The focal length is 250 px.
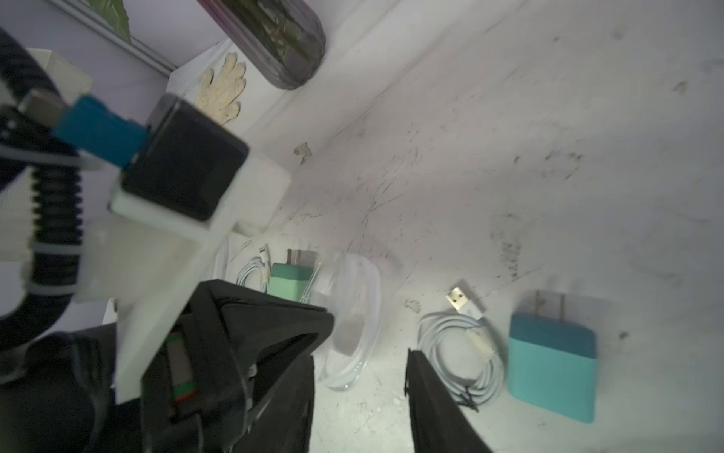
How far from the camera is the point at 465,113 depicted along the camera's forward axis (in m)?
0.23

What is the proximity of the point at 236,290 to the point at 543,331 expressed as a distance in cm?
17.8

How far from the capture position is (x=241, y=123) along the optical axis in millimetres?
426

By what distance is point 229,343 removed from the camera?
10.5cm

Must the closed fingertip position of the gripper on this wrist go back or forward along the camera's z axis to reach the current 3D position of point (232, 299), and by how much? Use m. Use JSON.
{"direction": "forward", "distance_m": 0.036}

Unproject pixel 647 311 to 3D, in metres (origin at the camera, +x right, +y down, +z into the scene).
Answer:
(0.169, 0.049, 0.147)

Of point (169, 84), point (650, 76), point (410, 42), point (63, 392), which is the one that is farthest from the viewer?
point (169, 84)

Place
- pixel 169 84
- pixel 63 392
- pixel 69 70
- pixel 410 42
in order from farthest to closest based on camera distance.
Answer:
pixel 169 84 > pixel 69 70 > pixel 410 42 > pixel 63 392

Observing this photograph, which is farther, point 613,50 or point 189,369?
point 613,50

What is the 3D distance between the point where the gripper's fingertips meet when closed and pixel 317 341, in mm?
79

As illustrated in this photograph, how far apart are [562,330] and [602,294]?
4.2 cm

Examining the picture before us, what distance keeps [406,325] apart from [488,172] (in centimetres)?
13.8

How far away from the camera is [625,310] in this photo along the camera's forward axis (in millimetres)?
152

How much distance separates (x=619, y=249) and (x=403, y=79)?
0.23 m

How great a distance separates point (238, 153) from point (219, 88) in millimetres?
504

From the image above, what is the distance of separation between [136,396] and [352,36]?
1.233 feet

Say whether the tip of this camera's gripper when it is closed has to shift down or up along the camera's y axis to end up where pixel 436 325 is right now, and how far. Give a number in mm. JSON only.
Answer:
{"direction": "down", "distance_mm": 27}

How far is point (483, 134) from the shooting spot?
218 millimetres

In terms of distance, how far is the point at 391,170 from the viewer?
257mm

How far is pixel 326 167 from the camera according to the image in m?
0.30

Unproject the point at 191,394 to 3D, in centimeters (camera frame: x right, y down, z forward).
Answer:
(-5.6, 5.5, 8.6)

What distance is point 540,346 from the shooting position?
5.78 inches

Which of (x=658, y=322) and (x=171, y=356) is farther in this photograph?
(x=658, y=322)

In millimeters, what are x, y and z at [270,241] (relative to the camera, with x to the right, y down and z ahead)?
(-111, 24, 326)

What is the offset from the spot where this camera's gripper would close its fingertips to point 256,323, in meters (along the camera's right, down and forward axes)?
(-0.050, -0.004, 0.029)

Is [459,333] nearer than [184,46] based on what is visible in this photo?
Yes

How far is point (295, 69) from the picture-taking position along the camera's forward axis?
0.34 metres
